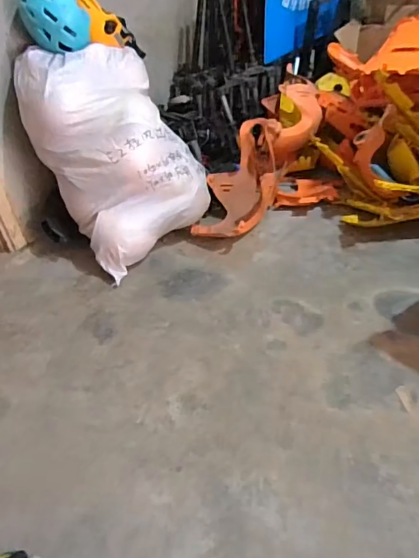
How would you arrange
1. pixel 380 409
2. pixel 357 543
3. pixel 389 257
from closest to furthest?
pixel 357 543
pixel 380 409
pixel 389 257

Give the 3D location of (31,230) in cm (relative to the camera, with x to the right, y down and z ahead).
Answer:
(-65.3, -17.9, 169.7)

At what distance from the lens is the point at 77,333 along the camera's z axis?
140.9cm

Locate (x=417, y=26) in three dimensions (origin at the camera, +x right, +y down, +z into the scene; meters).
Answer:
(0.696, -0.848, 1.565)

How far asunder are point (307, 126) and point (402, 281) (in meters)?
0.699

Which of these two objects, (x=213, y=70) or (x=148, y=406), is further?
(x=213, y=70)

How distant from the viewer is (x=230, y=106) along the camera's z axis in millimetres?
1924

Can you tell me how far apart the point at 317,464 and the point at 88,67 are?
1.223 meters

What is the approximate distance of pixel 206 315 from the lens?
4.736 ft

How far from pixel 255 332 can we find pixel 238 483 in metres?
0.450

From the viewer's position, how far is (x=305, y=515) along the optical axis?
987 millimetres

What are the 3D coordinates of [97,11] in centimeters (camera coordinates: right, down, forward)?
(-32.4, -77.5, 132.5)

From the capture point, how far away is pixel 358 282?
4.927 feet

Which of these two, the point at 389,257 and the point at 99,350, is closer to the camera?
the point at 99,350

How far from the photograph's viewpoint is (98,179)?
1.424 meters

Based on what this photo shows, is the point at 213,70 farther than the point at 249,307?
Yes

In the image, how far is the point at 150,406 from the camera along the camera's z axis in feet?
3.949

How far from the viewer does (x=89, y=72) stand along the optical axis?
4.399 feet

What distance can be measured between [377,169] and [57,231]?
1110 mm

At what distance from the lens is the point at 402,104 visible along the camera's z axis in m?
1.548

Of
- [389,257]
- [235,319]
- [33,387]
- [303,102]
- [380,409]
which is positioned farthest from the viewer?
[303,102]

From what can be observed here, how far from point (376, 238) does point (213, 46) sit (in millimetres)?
1005

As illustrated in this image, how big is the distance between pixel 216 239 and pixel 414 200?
72.9cm
